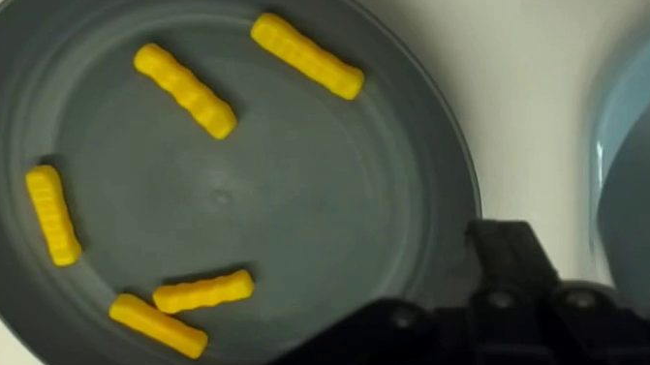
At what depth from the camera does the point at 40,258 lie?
1.252ft

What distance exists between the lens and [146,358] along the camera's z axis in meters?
0.388

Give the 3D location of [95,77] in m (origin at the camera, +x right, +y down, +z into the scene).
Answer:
(-0.107, -0.049, 0.340)

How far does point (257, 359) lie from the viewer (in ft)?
1.263

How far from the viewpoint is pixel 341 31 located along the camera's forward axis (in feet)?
0.982

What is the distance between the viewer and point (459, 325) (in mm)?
127

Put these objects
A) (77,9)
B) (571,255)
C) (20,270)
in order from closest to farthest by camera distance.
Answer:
(77,9) → (571,255) → (20,270)

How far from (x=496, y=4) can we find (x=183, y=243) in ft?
0.637

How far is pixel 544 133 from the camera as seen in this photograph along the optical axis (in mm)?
315

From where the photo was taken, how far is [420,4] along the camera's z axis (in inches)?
11.90

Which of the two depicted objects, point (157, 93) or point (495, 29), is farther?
point (157, 93)

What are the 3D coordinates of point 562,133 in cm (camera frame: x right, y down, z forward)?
(10.7, -2.2, 31.4)

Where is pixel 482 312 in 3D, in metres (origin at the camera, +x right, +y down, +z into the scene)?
(0.028, 0.023, 0.123)

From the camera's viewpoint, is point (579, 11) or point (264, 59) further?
point (264, 59)

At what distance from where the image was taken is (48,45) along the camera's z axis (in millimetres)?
328

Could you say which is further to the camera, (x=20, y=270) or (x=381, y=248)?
(x=20, y=270)

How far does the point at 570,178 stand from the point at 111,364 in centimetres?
25.5

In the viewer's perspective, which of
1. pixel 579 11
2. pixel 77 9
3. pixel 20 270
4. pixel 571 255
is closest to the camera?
pixel 579 11

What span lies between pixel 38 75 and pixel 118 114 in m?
0.039

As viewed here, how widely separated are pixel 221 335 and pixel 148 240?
64 millimetres

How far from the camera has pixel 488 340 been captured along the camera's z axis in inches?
4.34

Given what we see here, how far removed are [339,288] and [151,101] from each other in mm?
130

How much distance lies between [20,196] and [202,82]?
11.7 centimetres
